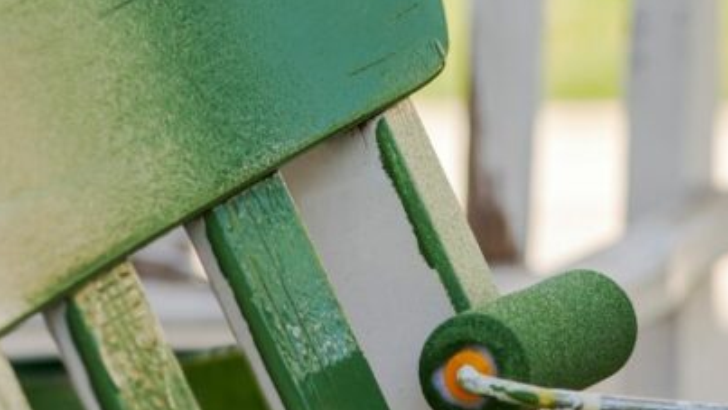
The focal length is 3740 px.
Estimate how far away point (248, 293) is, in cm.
142.3
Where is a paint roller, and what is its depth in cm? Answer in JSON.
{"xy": [604, 336], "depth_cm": 153.3}
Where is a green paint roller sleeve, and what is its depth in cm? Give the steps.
Position in the image: (532, 345)
Endpoints: (421, 389), (631, 304)
Span in pixels = sqrt((631 - 421)^2 + (389 - 304)^2) = 227 px
True span ≈ 8.9 cm
Distance from the camera = focal length * true span / span in pixels = 3740 * 8.9 / 227 = 146.6 cm
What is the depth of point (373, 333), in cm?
148.9
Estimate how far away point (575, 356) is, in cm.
149.9
